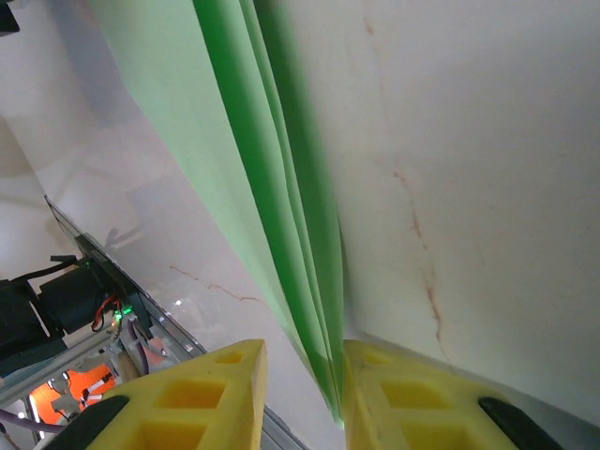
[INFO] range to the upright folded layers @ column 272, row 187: 8.5 centimeters
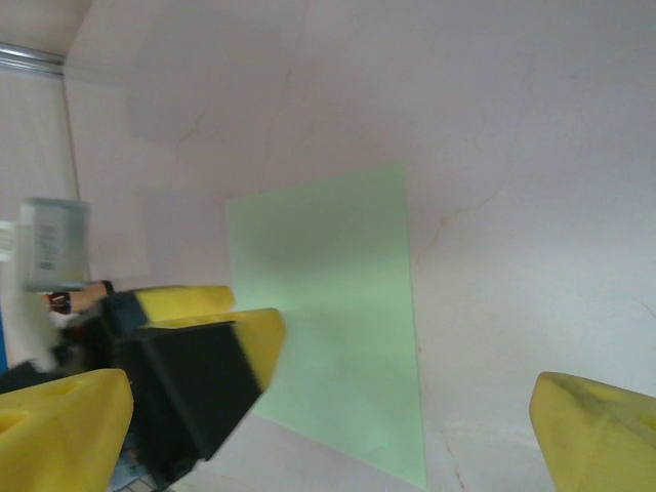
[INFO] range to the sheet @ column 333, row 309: 28.4 centimeters
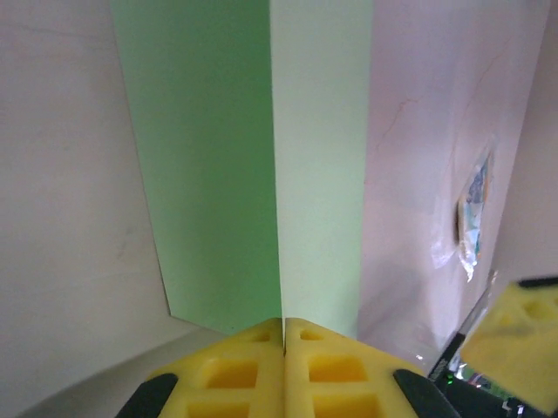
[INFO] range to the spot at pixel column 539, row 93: 50.8 centimeters
